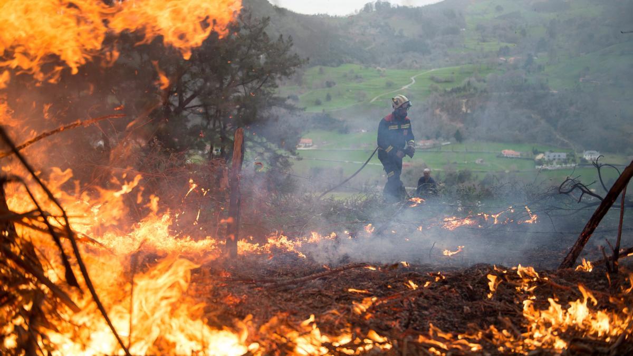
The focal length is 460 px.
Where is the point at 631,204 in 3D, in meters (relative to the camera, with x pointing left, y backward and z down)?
(-5.36, -7.84, 0.45)

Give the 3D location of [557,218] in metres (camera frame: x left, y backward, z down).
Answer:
(-5.05, -9.64, 0.85)

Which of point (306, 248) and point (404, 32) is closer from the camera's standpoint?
point (306, 248)

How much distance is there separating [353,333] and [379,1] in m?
41.2

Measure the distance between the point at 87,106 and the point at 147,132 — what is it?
1.46m

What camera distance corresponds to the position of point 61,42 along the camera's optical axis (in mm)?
6121

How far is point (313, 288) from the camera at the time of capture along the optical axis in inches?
155

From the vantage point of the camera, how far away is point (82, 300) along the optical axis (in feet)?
10.9

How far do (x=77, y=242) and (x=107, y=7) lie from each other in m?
5.18

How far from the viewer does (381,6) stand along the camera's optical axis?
39969mm

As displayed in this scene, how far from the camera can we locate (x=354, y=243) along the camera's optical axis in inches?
305

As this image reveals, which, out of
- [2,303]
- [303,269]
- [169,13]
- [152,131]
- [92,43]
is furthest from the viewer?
[152,131]

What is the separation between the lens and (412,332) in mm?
3088

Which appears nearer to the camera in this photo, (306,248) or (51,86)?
(306,248)

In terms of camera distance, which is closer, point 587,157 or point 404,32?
point 587,157

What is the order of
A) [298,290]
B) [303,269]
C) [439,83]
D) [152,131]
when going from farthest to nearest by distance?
[439,83], [152,131], [303,269], [298,290]

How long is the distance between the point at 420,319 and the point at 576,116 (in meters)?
20.9

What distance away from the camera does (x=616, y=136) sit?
18438 millimetres

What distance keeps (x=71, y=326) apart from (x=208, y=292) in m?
1.00

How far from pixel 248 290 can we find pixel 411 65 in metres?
29.4

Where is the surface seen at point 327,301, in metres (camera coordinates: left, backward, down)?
(-0.09, -3.66, 0.98)

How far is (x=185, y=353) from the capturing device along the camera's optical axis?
292cm

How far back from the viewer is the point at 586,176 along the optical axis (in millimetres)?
16188
